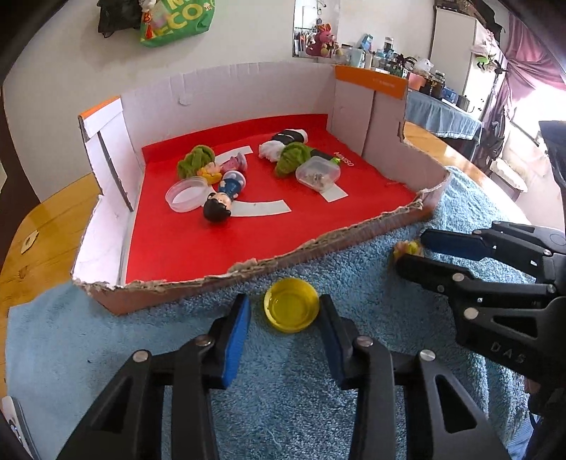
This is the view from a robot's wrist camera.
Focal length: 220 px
The yellow cap at <292, 307> measures 30 millimeters across.
When the yellow cap at <292, 307> and the cardboard box at <358, 106> are compared by camera distance, the farther is the cardboard box.
Measured from the camera, the farther of the figurine at <217, 208> and the blue towel at <283, 408> is the figurine.
